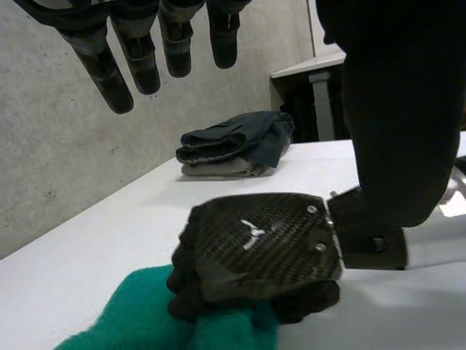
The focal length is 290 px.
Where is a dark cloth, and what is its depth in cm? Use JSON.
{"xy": [256, 135], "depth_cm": 59.6}
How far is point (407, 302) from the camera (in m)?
0.261
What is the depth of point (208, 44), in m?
1.191
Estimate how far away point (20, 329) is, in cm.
35.8
